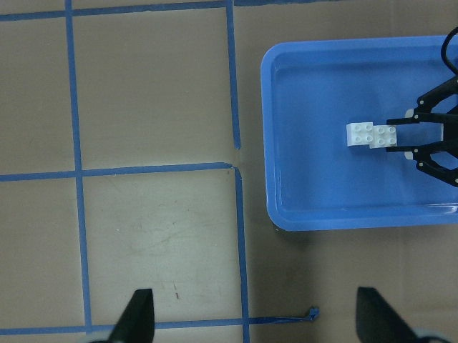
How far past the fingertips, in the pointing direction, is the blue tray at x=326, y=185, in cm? approx. 33.8 centimetres
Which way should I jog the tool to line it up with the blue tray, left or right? right
